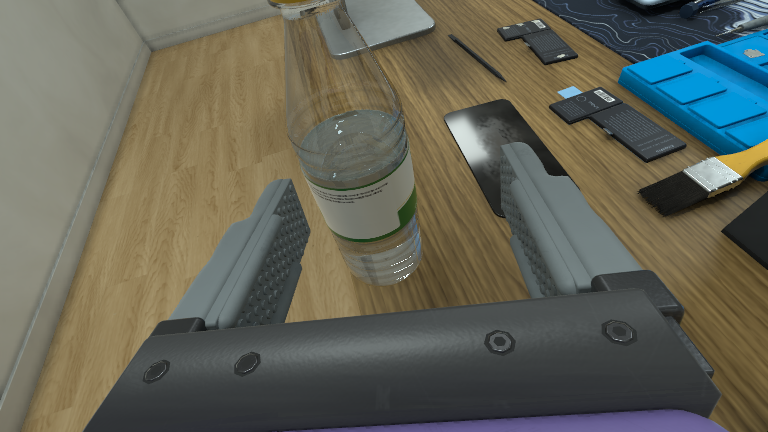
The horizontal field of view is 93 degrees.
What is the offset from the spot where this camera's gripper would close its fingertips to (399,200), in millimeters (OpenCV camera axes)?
(4, 1, 63)

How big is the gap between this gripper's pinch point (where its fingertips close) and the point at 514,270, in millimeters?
157

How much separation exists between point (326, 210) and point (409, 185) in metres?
0.05

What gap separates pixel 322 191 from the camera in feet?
0.67

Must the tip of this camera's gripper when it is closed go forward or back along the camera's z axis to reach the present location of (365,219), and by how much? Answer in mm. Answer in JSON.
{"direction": "forward", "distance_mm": 61}

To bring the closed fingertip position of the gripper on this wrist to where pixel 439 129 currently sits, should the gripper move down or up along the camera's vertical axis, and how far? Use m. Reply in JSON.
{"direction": "up", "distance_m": 0.081}

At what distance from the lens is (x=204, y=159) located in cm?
171.8

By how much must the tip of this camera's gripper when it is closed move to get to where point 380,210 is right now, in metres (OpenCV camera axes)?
(-0.008, 0.007, 0.058)

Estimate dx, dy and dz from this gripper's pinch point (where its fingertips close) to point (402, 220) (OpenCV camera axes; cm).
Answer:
(0.6, 1.3, 7.6)

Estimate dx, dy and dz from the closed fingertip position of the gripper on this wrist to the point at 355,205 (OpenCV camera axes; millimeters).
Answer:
(-21, 4, 51)

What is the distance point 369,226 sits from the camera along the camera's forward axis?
219 millimetres

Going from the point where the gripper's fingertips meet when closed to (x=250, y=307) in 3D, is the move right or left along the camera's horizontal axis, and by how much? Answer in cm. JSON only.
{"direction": "left", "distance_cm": 4.4}

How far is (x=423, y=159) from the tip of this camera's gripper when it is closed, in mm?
218

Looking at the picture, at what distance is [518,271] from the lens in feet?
0.89

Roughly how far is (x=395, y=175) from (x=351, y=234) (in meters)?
0.05

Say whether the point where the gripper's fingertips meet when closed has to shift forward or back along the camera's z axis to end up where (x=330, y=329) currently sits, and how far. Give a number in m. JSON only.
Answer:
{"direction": "back", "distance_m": 0.086}

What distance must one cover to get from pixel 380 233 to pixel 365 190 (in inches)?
1.54

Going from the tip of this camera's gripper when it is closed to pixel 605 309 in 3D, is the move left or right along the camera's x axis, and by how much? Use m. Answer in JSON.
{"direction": "right", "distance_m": 0.031}

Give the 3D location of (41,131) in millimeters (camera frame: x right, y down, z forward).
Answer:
(-1359, -335, 1463)

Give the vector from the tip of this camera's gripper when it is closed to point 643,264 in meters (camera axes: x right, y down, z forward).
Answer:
(0.176, 0.044, 0.105)
